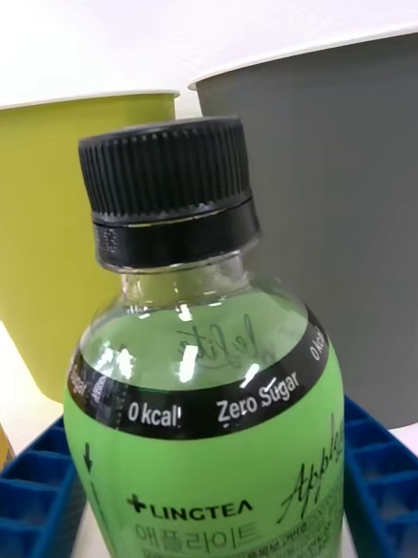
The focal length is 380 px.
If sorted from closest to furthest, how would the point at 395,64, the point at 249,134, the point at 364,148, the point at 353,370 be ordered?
the point at 395,64, the point at 364,148, the point at 249,134, the point at 353,370

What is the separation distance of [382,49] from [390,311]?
13.1cm

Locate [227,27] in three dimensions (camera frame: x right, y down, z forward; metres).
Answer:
(0.016, -0.214, 0.315)

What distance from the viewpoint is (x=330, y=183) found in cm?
18.1

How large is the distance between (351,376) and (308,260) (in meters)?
0.085

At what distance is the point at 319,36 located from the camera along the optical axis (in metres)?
0.305

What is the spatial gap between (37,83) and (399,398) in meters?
0.416

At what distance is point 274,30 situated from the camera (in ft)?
1.015

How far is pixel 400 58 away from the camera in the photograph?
5.78 inches

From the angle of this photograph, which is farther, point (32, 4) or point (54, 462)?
point (32, 4)

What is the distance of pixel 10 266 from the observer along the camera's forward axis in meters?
0.259

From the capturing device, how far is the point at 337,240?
0.195m

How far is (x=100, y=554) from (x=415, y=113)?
0.268 meters

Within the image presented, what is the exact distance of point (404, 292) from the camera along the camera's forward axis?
205mm

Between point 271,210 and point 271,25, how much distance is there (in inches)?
8.02

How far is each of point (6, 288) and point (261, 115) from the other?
0.213 m

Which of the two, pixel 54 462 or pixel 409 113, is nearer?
pixel 54 462

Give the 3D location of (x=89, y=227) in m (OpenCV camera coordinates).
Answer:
(-0.081, -0.034, 0.252)

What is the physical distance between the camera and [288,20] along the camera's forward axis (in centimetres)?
30.4

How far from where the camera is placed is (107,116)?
0.750ft

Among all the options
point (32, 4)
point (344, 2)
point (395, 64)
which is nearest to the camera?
point (395, 64)

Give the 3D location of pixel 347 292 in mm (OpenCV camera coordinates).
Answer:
(78, 8, 209)

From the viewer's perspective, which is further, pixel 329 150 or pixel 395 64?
pixel 329 150
